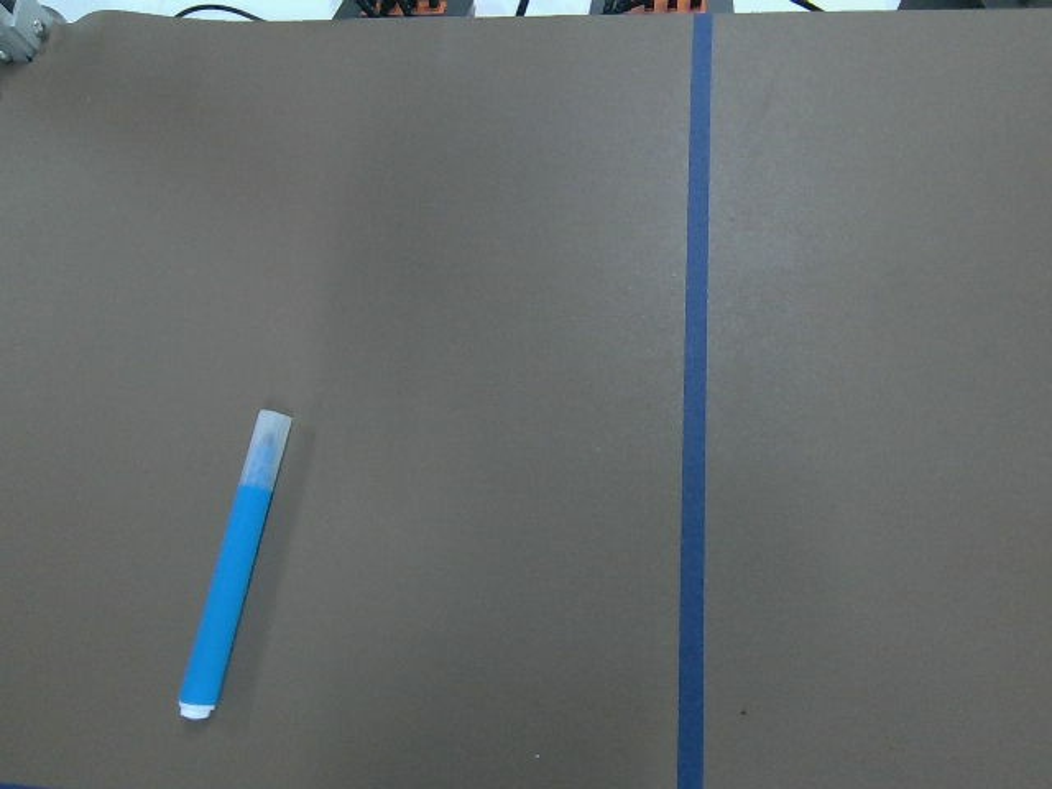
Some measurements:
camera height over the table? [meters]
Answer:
about 0.336 m
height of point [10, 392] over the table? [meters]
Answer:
about 0.000 m
